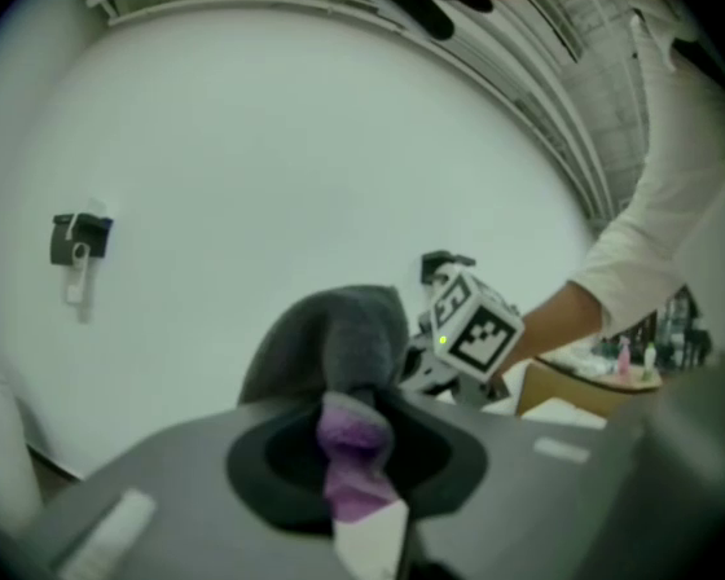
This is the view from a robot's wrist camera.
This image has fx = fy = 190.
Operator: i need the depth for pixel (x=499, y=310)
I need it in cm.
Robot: Approximately 15.6 centimetres.
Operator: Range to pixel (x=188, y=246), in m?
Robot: The camera is 0.366 metres from pixel (x=188, y=246).
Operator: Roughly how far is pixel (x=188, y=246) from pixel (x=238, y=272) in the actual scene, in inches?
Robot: My estimate is 5.9 inches.
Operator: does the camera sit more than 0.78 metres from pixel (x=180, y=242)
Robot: Nope.
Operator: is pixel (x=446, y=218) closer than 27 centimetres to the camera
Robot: Nope.
